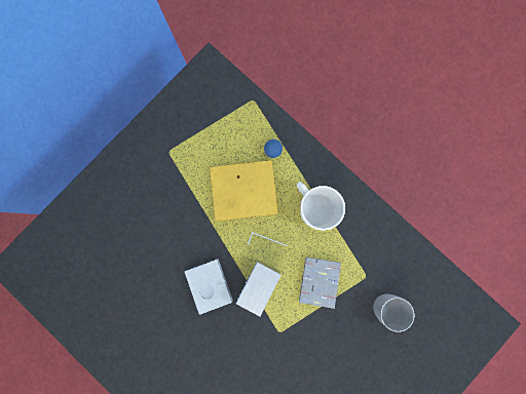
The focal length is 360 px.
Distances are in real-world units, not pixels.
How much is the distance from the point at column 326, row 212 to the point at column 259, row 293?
23 cm
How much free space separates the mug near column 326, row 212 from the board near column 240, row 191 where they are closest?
5 cm
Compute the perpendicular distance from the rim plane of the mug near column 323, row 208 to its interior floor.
7 cm
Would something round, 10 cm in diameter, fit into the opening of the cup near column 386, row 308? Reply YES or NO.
NO
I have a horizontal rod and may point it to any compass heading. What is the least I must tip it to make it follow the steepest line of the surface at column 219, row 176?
0 deg
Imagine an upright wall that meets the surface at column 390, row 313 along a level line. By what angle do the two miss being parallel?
90 deg
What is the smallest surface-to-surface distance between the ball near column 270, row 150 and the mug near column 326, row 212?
8 cm
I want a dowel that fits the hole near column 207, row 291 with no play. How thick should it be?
3 cm
